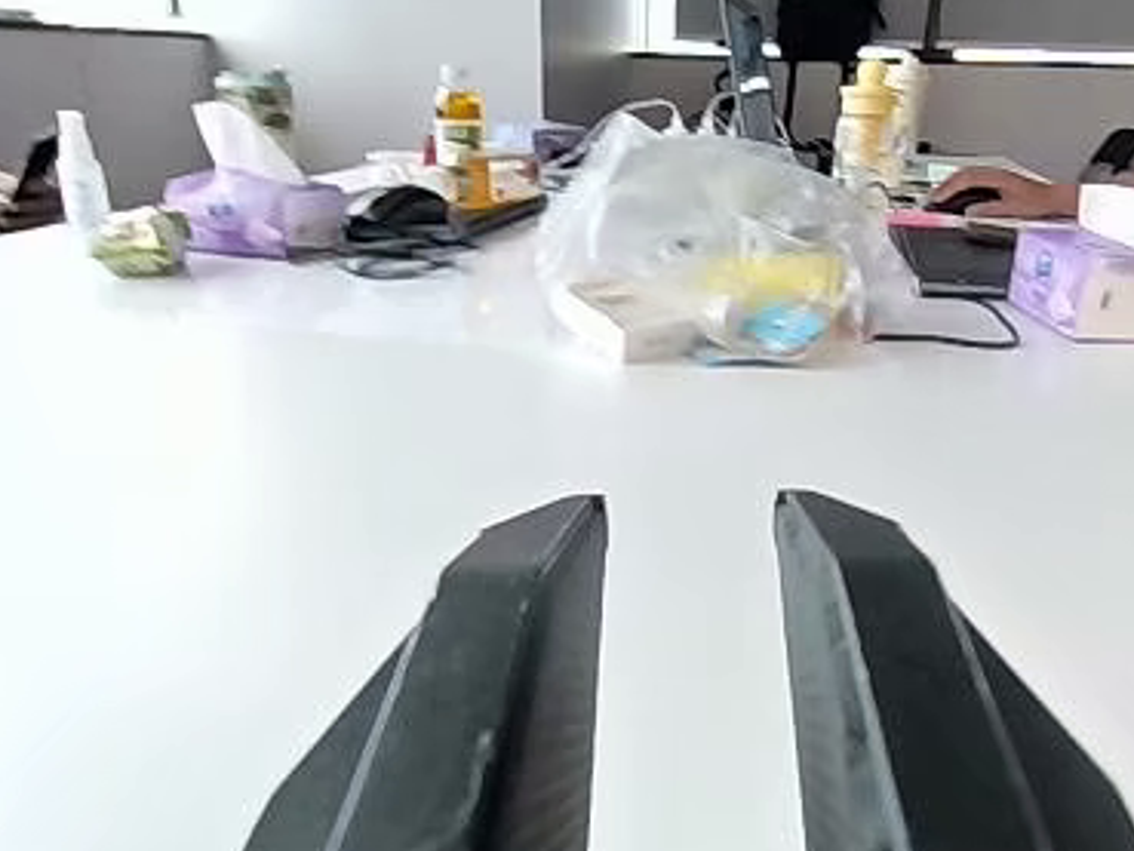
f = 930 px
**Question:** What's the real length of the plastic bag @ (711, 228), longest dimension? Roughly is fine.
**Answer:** 25 cm.

